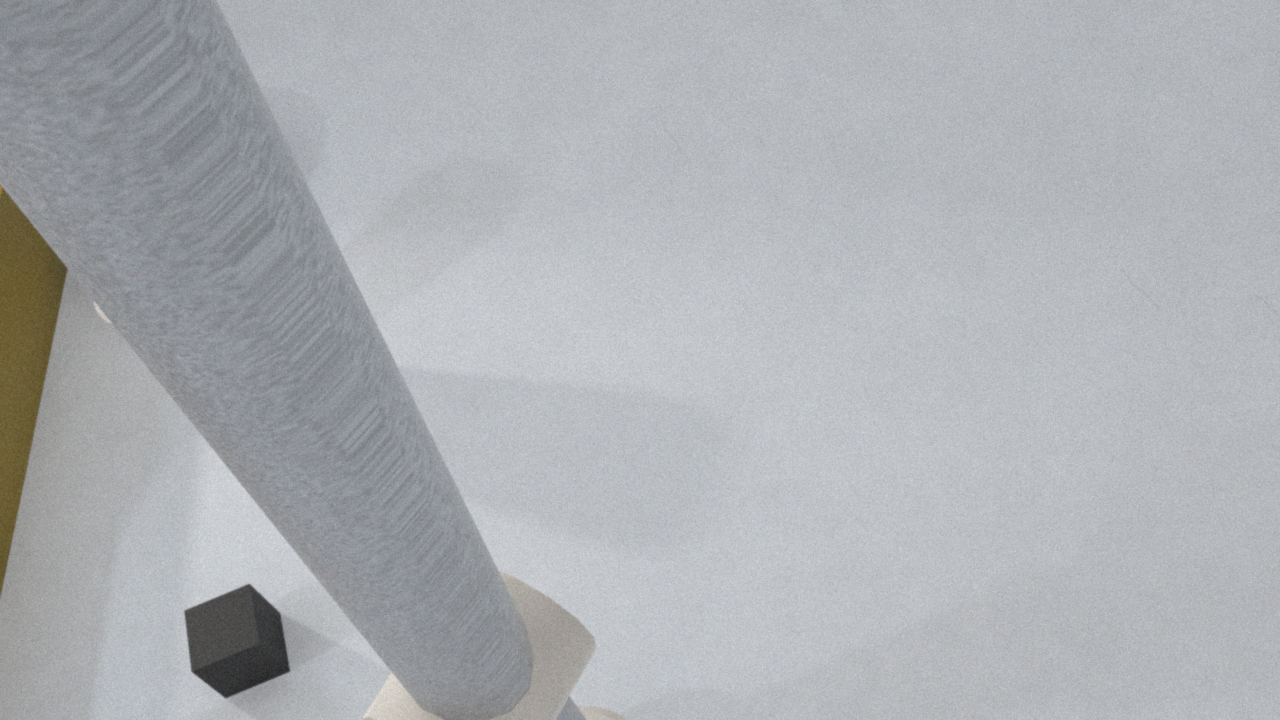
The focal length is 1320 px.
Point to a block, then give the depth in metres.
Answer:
(236, 641), 0.652 metres

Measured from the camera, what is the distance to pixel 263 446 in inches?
10.87

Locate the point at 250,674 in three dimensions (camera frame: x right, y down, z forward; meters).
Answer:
(-0.197, 0.159, 0.667)

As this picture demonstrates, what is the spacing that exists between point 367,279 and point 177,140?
62.9 centimetres

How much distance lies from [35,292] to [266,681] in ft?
1.11

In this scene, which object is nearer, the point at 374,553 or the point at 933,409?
the point at 374,553

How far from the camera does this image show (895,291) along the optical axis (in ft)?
2.39

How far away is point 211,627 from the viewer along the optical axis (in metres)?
0.66

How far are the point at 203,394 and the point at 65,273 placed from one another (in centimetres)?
70.7

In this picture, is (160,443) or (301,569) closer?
(301,569)

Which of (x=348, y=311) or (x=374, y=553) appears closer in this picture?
(x=348, y=311)

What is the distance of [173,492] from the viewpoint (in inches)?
30.04

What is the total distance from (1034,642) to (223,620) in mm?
393

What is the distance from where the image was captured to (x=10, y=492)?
2.553 feet

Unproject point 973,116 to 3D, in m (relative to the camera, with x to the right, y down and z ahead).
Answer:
(0.200, -0.146, 0.791)

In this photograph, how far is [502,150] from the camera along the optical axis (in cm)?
86.7

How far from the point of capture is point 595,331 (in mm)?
761

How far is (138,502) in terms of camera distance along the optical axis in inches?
30.10
